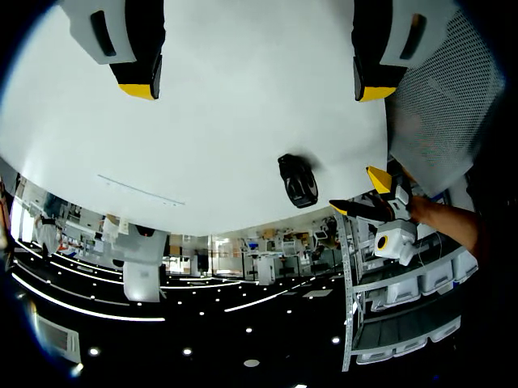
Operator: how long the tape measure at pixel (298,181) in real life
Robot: 4.1 in
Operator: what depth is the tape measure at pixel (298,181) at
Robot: 11.7 in
